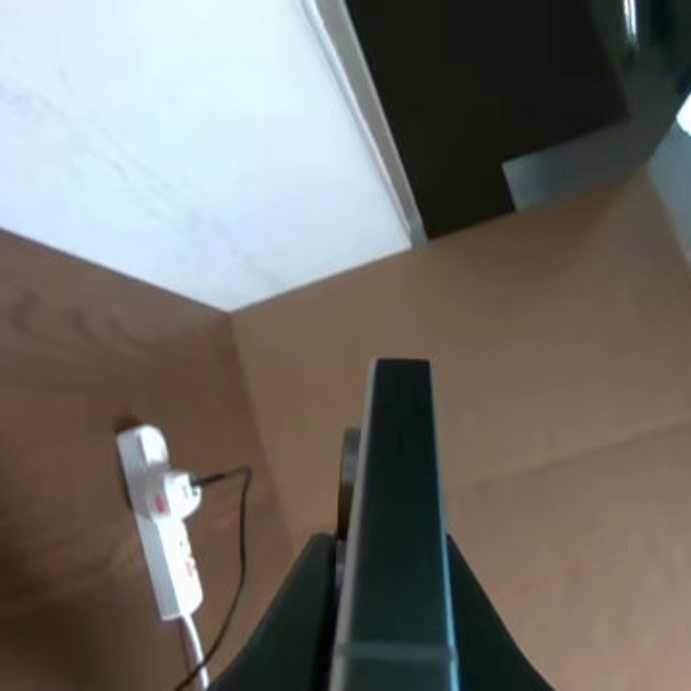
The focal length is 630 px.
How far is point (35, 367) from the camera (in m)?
0.587
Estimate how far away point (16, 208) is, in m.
0.574
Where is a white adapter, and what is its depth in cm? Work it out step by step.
Location: (167, 498)
Edge pixels: (148, 426), (193, 608)
Size in pixels = √((193 - 148)² + (608 - 426)²) = 187 px
Physical size ≈ 20.5 cm
Distance from the camera = focal length · physical size / size in pixels = 630 · 20.5 / 187 = 69.1 cm
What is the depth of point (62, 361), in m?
0.631
